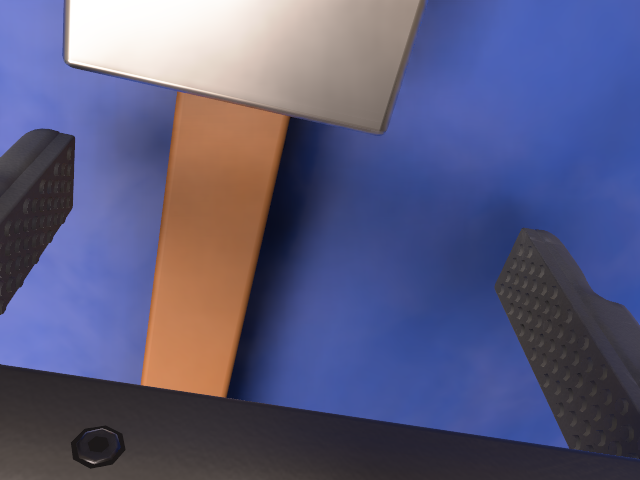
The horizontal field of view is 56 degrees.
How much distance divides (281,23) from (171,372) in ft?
0.37

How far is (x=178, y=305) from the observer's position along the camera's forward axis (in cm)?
16.4

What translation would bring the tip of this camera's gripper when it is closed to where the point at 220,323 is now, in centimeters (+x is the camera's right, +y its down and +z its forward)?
(-2.3, 2.9, 1.5)

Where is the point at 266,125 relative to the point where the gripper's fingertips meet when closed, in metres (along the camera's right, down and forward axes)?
(-0.008, -0.020, -0.014)

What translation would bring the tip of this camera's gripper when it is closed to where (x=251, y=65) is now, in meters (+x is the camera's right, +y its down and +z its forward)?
(-0.008, -0.025, -0.046)

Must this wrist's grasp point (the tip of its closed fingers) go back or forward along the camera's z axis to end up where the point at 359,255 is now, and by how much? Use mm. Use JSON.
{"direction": "forward", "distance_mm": 47}

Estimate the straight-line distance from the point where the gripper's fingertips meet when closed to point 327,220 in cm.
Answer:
4.0

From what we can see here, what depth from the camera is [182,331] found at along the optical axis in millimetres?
169

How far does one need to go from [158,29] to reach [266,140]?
0.04 metres

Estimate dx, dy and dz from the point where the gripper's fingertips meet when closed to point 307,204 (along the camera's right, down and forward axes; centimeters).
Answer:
(0.1, -0.5, 3.6)

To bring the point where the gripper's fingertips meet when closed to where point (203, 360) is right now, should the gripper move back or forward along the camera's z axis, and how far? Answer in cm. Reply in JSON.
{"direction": "forward", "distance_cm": 2.2}

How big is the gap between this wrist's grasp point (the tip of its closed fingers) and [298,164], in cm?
3.4

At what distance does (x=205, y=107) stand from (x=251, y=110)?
0.01 m

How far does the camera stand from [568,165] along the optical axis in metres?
0.18

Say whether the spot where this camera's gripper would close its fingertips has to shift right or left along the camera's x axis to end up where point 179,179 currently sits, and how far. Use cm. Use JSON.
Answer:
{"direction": "left", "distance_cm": 2.9}

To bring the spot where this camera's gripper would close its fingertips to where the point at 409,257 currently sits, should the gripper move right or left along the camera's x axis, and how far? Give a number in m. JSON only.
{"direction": "right", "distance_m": 0.034}

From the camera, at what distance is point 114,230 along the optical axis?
0.629ft

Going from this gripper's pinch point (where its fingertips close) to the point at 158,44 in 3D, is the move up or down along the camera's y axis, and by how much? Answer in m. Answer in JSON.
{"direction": "up", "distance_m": 0.028}

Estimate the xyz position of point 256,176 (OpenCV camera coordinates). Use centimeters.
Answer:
(-1.5, -1.5, 14.5)

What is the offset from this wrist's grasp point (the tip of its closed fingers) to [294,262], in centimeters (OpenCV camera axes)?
(-0.4, 1.3, 4.7)
